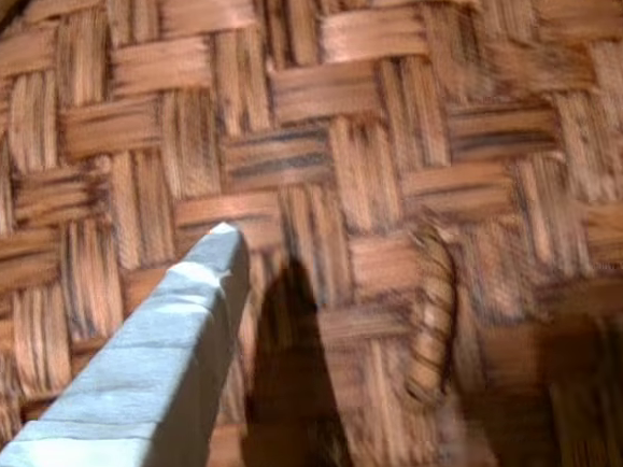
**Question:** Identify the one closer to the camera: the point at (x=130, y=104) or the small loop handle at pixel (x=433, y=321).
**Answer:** It's the small loop handle at pixel (x=433, y=321).

